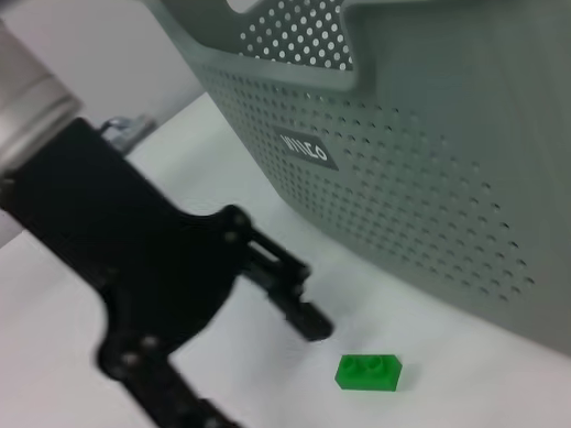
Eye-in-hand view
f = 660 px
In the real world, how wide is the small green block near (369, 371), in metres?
0.018m
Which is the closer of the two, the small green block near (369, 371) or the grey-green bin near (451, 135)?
the grey-green bin
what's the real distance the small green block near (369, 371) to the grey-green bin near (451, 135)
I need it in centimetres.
15.4cm
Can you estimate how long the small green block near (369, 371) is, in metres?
0.033m
